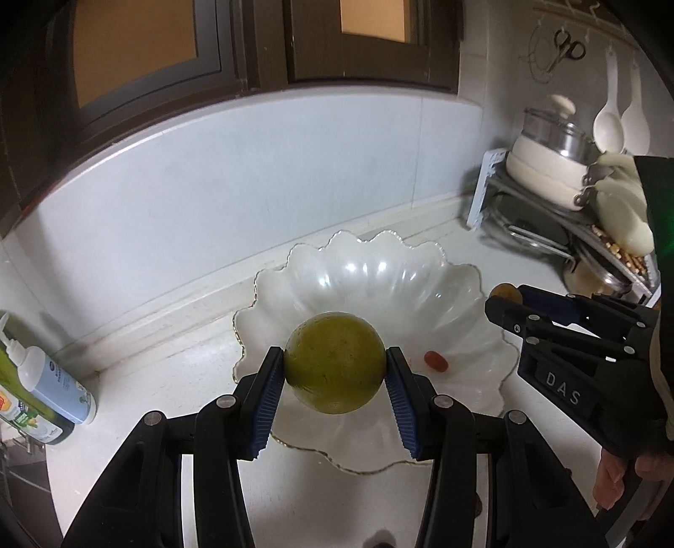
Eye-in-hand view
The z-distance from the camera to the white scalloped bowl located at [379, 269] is thirteen inches.
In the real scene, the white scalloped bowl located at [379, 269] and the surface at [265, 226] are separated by six inches, point to point.
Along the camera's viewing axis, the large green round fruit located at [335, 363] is four inches out.
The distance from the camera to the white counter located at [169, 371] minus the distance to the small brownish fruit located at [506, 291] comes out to five inches.
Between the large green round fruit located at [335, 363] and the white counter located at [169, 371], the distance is eleven inches.
